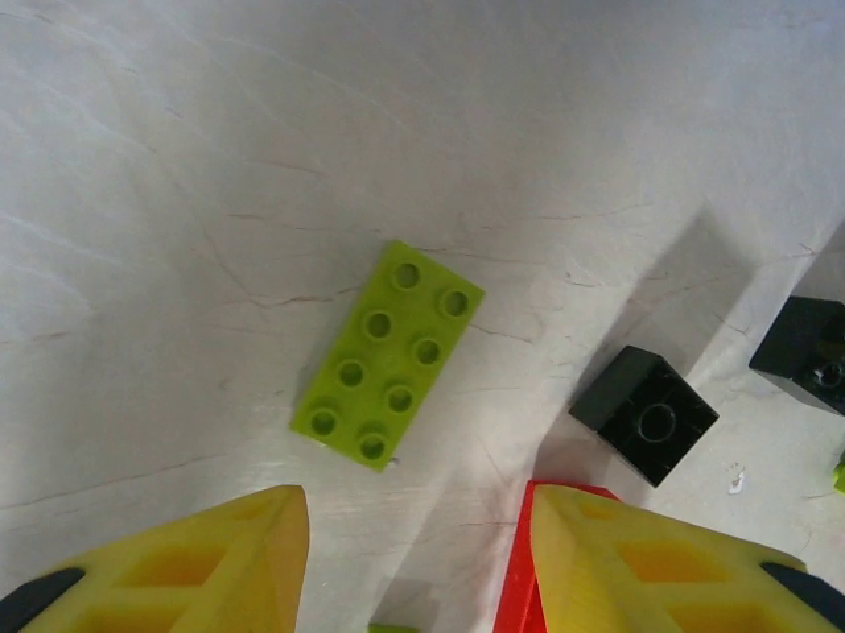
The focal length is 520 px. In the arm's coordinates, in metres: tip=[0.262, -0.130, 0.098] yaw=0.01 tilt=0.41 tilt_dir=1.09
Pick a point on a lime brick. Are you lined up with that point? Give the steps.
Lime brick: pixel (386, 352)
Where the gripper would land: (376, 419)
Offset right in the image: about 0.002 m
Offset up in the image: about 0.020 m
Image right, in the arm's axes = (cos(yaw), sin(yaw)) = (cos(0.01), sin(0.01)) = (1.000, 0.010)
Image up, in the arm's axes = (-sin(yaw), cos(yaw)) = (-0.010, 1.000)
Move = offset right * image right + offset up * image up = 0.002 * (1.000, 0.010) + 0.020 * (-0.010, 1.000) = (0.002, 0.020) m
Target = tip + move = (0.262, -0.130) + (0.002, 0.020) = (0.264, -0.110) m
Length of the move = sqrt(0.002^2 + 0.020^2) = 0.02010 m
Lined up (within 0.02 m)? 0.02010 >= 0.02, so no
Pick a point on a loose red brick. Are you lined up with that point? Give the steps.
Loose red brick: pixel (511, 592)
Where the gripper would land: (376, 419)
Offset right in the image: about 0.047 m
Offset up in the image: about -0.068 m
Image right, in the arm's axes = (cos(yaw), sin(yaw)) = (cos(0.01), sin(0.01)) = (1.000, 0.010)
Image up, in the arm's axes = (-sin(yaw), cos(yaw)) = (-0.010, 1.000)
Move = offset right * image right + offset up * image up = 0.047 * (1.000, 0.010) + (-0.068) * (-0.010, 1.000) = (0.048, -0.068) m
Target = tip + move = (0.262, -0.130) + (0.048, -0.068) = (0.310, -0.198) m
Length of the move = sqrt(0.048^2 + (-0.068)^2) = 0.083 m
Lined up (within 0.02 m)? 0.083 >= 0.02, so no
